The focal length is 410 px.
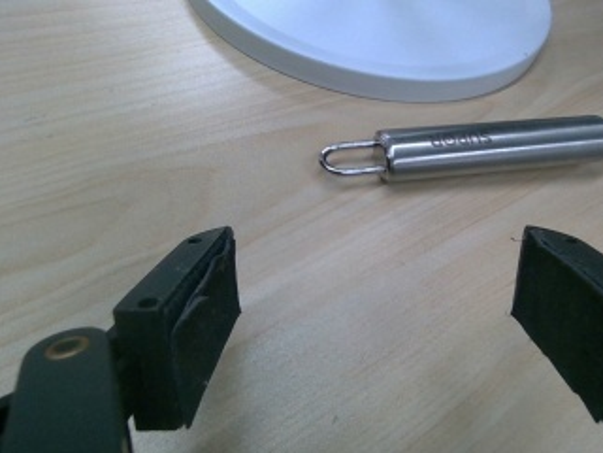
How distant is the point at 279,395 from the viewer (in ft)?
0.366

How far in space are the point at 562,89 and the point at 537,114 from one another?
1.20 inches

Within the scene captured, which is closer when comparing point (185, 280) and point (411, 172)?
point (185, 280)

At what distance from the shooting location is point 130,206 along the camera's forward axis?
5.48 inches

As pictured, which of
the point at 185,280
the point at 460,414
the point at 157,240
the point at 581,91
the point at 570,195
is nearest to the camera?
the point at 185,280

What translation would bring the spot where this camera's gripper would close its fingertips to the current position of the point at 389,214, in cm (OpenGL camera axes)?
(1.2, 1.1, -3.6)

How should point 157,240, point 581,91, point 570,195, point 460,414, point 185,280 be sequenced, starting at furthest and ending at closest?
point 581,91
point 570,195
point 157,240
point 460,414
point 185,280

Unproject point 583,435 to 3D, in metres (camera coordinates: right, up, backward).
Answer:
(0.081, -0.060, -0.111)

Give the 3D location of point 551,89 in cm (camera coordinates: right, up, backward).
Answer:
(12.9, 7.1, -19.9)

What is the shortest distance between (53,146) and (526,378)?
0.572 ft

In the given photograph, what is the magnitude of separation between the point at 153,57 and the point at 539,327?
176 mm

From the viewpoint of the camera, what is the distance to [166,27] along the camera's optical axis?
0.627ft

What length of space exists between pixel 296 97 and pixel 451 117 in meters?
0.070

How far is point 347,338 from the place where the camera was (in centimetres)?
12.1

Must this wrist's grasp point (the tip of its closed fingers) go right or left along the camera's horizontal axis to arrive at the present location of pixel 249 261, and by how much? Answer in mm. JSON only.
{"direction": "left", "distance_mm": 36}

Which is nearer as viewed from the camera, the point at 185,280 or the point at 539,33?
the point at 185,280

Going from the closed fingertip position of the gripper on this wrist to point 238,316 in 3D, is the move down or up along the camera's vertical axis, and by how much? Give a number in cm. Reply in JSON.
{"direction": "down", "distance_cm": 1.9}

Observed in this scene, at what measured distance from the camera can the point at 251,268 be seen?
0.131 m

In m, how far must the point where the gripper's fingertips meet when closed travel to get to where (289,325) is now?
0.035

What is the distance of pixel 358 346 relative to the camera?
12.0 centimetres

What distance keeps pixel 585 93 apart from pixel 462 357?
168 mm

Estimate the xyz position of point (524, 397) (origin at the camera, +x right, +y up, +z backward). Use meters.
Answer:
(0.066, -0.051, -0.115)

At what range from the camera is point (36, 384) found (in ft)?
0.193

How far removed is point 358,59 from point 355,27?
0.084ft

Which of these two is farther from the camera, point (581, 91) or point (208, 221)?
point (581, 91)

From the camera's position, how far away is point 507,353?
0.122 metres

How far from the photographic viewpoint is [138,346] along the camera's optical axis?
0.067m
